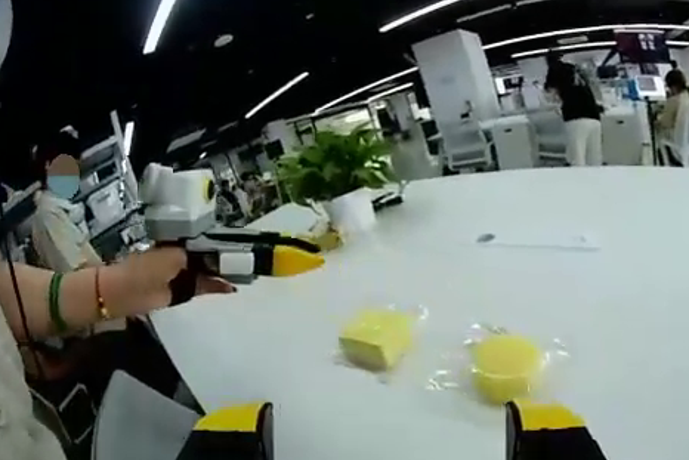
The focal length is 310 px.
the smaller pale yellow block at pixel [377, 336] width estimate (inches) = 4
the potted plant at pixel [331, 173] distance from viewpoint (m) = 0.77
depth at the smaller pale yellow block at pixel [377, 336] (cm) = 40
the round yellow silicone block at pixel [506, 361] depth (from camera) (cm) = 29
